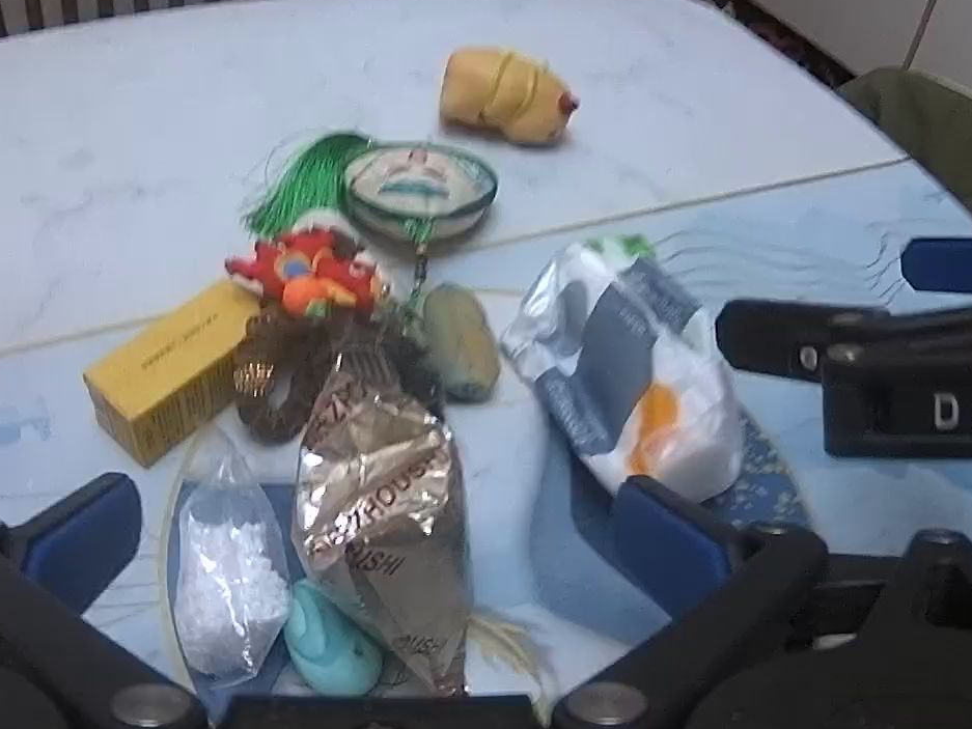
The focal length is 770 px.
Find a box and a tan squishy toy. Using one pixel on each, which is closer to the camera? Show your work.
Box: pixel (165, 383), depth ≈ 24.3 cm
Tan squishy toy: pixel (493, 88), depth ≈ 38.6 cm
Compare the depths: 24.3 < 38.6
Closer to the camera: box
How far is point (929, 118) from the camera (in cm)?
51.6
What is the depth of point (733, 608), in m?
0.072
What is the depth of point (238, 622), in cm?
18.7
